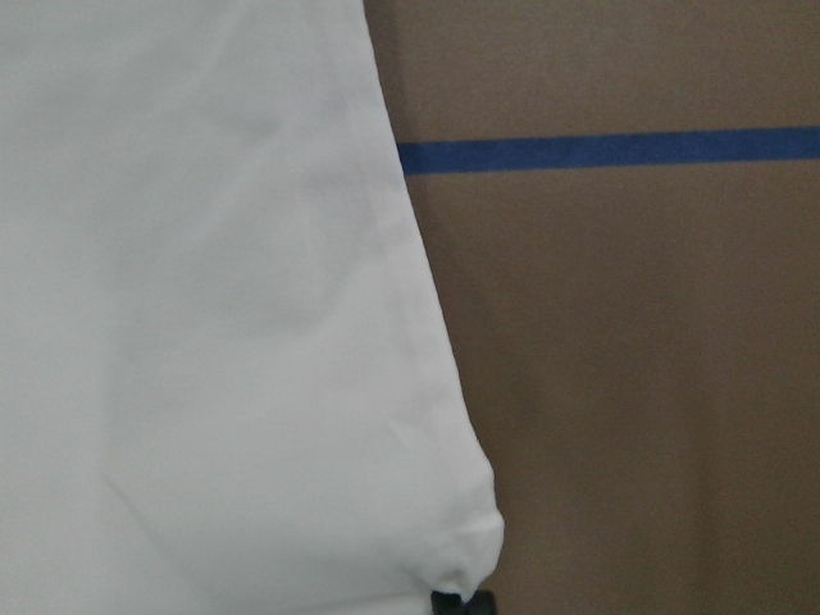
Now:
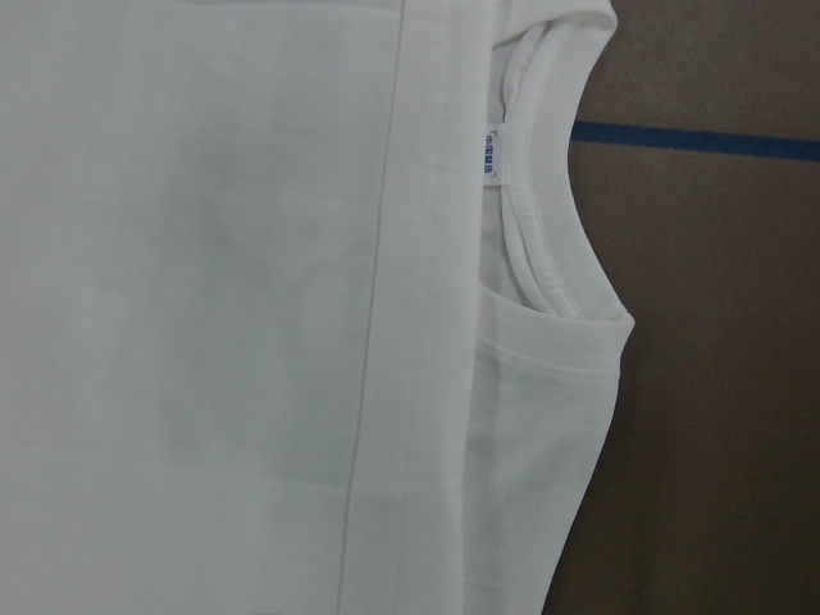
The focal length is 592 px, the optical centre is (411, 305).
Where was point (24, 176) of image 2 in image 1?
out of view
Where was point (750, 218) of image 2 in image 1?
[546, 268]
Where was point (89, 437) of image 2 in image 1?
out of view
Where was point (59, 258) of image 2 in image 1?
out of view
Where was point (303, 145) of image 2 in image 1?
out of view
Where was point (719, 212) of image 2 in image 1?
[503, 265]
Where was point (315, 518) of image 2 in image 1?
out of view
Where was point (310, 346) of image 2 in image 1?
out of view
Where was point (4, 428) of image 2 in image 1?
out of view
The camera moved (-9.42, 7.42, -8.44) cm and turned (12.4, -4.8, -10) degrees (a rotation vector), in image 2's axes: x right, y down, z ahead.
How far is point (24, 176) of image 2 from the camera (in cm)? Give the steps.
Same point in image 1: out of view, so can't triangulate
Depth ≈ 29.1 cm
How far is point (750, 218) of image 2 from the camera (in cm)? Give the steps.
Same point in image 1: (546, 268)
Lens distortion: small
With the camera's turn undone = (546, 268) rotated by (-12.4, 4.8, 10) degrees = (595, 427)
Parallax in y = 427 − 218 = 209 px
Pixels from centre = 427 − 305 = 122 px
Depth = (focal length × move down − pixels from centre × move ahead) / parallax = (592 × 7.42 − 122 × (-8.44)) / 209 = (4392.64 − (-1029.68)) / 209 = 5422.32 / 209 = 25.9 cm
